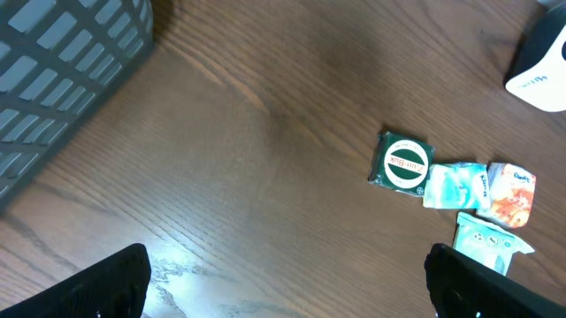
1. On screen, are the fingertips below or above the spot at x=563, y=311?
Above.
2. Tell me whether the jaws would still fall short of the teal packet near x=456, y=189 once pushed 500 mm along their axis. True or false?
False.
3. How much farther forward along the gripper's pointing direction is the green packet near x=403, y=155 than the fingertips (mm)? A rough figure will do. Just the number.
229
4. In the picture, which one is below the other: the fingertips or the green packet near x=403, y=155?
The fingertips.
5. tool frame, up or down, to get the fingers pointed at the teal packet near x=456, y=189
down
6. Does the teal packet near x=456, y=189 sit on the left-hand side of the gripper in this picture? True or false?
False.
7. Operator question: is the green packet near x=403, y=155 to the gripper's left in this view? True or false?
False.
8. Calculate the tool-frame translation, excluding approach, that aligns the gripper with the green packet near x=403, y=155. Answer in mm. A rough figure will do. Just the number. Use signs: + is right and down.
137, 69
